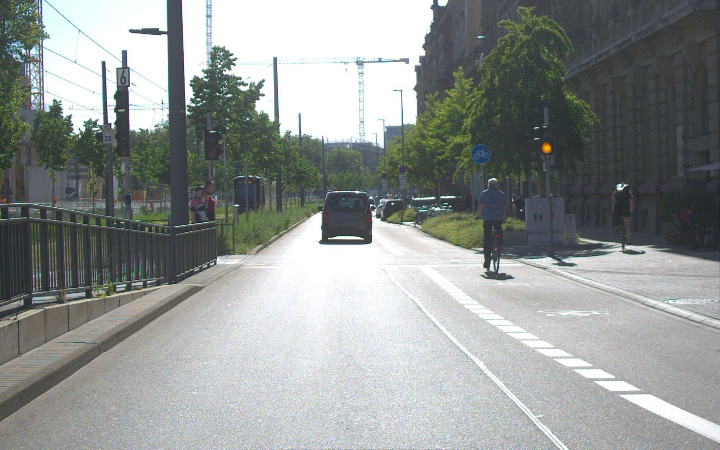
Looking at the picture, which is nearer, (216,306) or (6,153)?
(216,306)

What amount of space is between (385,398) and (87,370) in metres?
2.82

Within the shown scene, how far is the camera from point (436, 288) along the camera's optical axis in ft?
67.2

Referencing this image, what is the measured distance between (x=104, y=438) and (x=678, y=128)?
34827 mm

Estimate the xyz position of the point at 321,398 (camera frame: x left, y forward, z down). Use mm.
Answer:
(270, 9590, 1320)

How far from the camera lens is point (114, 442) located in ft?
26.0

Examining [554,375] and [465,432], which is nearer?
[465,432]

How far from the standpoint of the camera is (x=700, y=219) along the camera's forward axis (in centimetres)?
3124

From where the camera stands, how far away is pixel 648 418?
28.9 feet

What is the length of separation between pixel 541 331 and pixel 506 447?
6.64 meters

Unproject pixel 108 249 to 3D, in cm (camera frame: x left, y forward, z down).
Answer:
(297, 1533, 35)

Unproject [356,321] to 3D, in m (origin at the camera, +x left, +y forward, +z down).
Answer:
(0.01, 15.19, 1.19)

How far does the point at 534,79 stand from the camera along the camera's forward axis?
129 feet

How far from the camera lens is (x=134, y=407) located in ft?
30.2

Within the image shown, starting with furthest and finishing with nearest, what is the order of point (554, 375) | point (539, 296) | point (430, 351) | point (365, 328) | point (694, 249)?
point (694, 249)
point (539, 296)
point (365, 328)
point (430, 351)
point (554, 375)

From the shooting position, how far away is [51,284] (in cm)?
1242

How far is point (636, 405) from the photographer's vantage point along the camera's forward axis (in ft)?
30.3

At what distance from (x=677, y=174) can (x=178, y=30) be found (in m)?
21.2

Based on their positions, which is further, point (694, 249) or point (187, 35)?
point (694, 249)

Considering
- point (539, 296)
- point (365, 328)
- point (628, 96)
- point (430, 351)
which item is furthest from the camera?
point (628, 96)

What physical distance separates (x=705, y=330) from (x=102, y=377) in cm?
709

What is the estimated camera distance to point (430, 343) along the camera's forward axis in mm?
12990

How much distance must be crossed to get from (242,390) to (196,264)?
1348 cm
